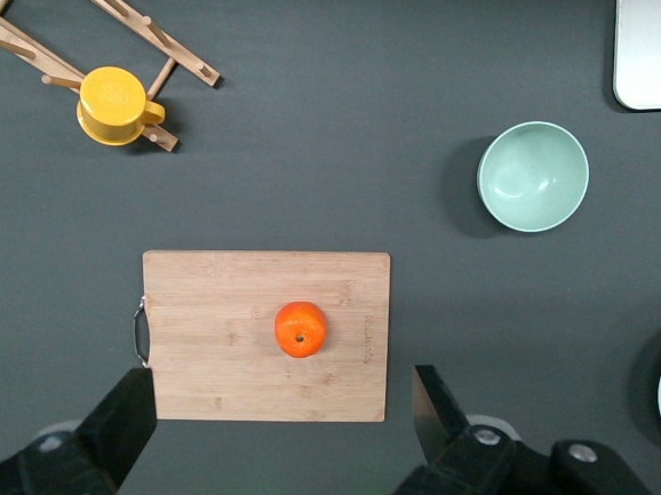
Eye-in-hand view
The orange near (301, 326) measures 6.4 cm across.
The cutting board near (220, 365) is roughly 32.5 cm across.
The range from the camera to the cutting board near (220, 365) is 61.2 cm.
